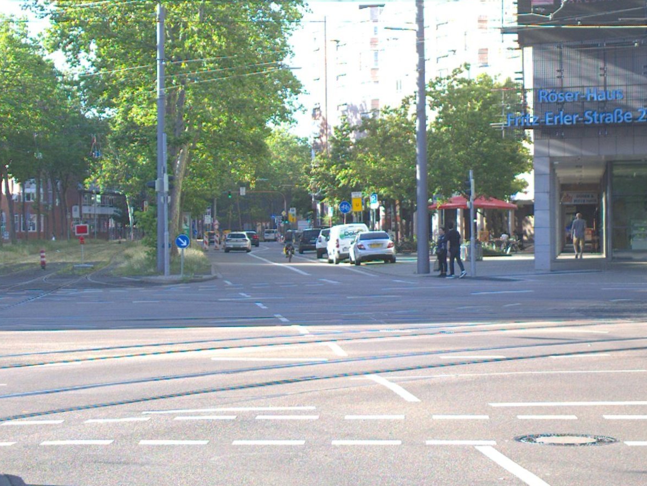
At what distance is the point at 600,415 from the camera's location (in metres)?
15.7

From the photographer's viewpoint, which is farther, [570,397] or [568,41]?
[568,41]

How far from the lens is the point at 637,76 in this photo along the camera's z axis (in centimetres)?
6284

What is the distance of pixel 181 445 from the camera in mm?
13576

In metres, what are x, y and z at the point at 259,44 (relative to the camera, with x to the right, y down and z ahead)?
(-2.61, -8.05, 76.72)

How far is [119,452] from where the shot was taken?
43.1 ft

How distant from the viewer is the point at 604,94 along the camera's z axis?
6178 cm

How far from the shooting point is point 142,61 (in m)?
66.3

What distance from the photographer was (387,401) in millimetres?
16832

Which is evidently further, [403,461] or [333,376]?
[333,376]

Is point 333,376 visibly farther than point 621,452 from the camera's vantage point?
Yes

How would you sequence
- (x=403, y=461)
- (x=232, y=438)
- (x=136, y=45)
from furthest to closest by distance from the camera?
(x=136, y=45)
(x=232, y=438)
(x=403, y=461)

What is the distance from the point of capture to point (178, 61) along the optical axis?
64.5 m

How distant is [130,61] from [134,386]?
59.0 metres

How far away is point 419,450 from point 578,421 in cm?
234

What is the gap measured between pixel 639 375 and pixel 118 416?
613 cm

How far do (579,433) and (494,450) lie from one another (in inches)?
53.7

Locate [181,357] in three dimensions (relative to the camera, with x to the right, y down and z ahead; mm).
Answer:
(-1754, 1401, 23059)

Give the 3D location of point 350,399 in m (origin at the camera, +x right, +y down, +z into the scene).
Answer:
(0.24, 1.42, 17.09)

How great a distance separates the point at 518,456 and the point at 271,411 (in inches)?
150

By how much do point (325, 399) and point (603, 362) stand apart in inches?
209

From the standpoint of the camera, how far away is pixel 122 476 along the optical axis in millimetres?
11833

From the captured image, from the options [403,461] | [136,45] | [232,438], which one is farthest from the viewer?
[136,45]
